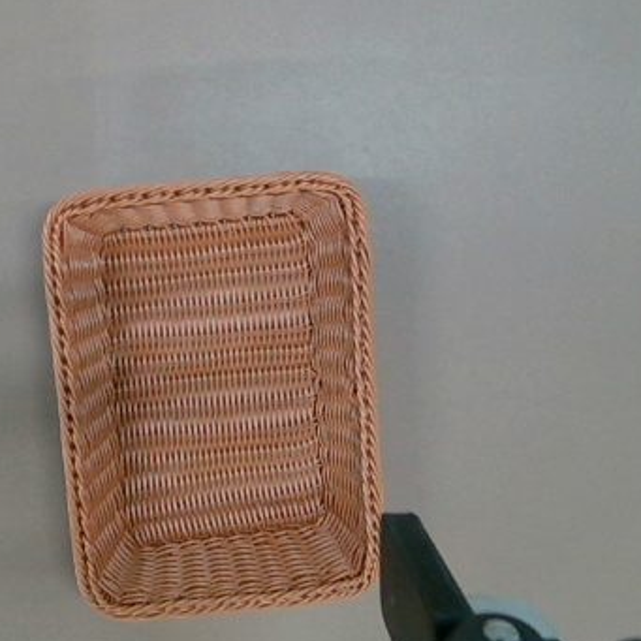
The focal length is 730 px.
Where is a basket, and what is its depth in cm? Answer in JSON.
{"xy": [207, 303], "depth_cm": 60.6}
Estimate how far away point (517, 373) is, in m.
0.62
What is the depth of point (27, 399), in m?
0.62
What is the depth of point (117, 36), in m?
0.59
